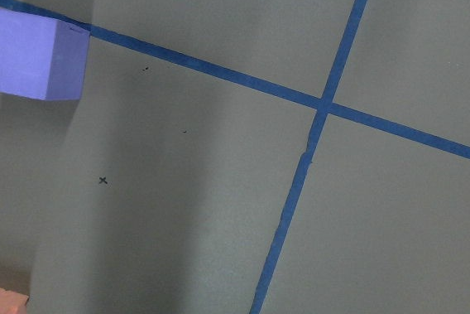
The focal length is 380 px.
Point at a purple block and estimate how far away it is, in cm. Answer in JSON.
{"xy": [31, 56], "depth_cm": 27.6}
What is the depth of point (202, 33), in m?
0.332
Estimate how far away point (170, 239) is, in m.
0.343
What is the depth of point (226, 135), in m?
0.337
